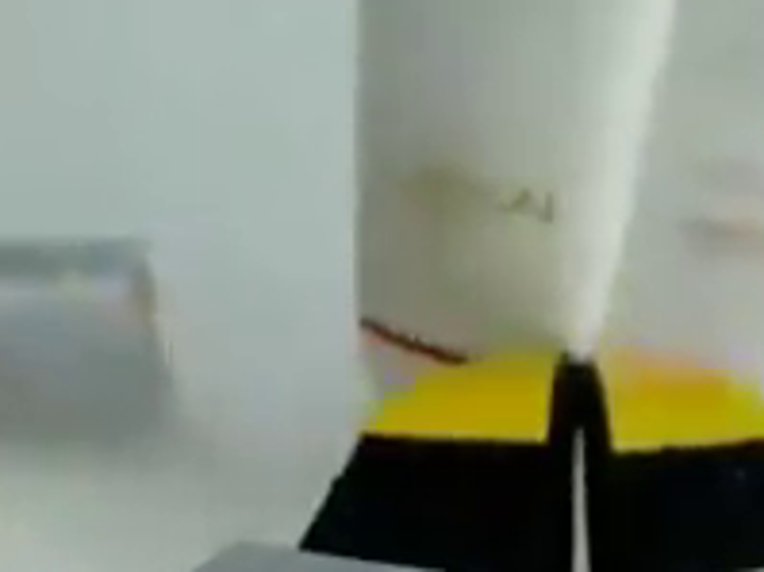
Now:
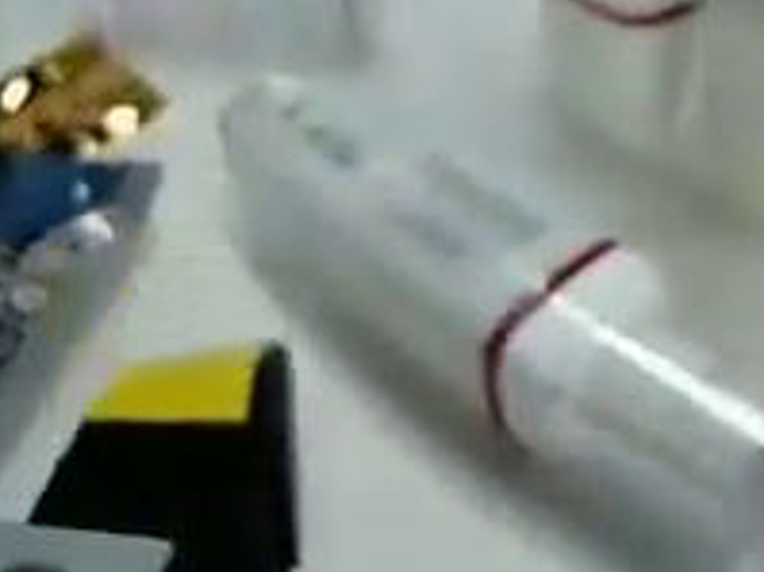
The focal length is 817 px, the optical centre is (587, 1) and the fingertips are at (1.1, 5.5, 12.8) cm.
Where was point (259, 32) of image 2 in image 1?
[48, 389]
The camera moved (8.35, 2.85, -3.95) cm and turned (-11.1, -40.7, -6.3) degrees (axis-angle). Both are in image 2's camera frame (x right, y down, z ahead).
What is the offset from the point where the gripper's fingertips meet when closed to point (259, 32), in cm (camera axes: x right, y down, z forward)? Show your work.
Match in image 1: (48, 389)
Lens distortion: too large to triangulate
Depth ≈ 21.2 cm
Right of the camera ≈ -9.0 cm
Down from the camera ≈ 0.9 cm
From the fingertips = (right, down, depth) - fingertips = (-9.0, 0.9, 21.2) - (1.1, 5.5, 12.8) = (-10.1, -4.6, 8.4) cm
Between the fingers? no
